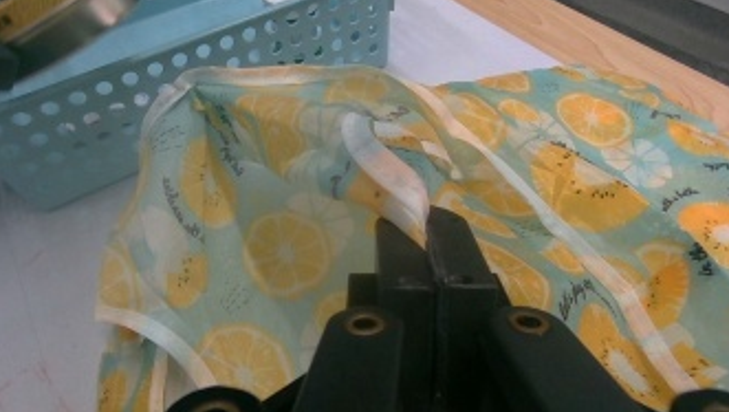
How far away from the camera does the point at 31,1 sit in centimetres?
16.7

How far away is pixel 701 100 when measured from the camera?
0.37 m

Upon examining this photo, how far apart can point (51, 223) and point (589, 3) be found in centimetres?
173.3

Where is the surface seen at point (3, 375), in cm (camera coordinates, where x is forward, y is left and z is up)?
(24.6, 18.7, -8.8)

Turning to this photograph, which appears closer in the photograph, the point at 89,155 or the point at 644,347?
the point at 644,347

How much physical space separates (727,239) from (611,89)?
12.9 centimetres

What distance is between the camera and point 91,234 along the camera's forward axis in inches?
11.79

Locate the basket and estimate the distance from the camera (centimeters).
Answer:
(238, 31), 29.3 centimeters

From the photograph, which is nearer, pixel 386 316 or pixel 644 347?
pixel 386 316

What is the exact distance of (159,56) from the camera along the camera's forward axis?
27.7 centimetres

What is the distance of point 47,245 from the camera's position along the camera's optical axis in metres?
0.30

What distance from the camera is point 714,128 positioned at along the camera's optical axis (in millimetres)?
334

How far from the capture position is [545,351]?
0.07m

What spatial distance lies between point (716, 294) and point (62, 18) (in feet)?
1.03

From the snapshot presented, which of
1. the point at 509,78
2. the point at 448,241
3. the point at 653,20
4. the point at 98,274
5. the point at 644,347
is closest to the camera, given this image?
the point at 448,241

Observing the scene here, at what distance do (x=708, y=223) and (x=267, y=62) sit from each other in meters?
0.29

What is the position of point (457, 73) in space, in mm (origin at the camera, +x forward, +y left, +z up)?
(372, -72, 102)

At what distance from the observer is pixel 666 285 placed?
246 mm

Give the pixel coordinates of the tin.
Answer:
(56, 7)
